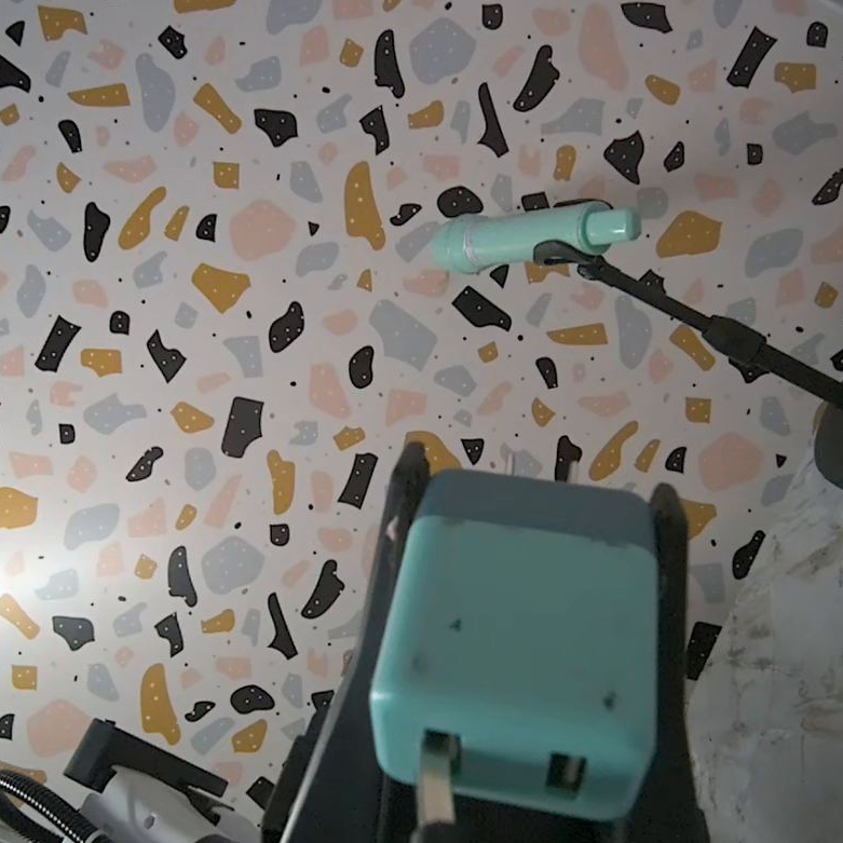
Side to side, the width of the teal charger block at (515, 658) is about 40 mm.
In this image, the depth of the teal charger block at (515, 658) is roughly 104 mm.
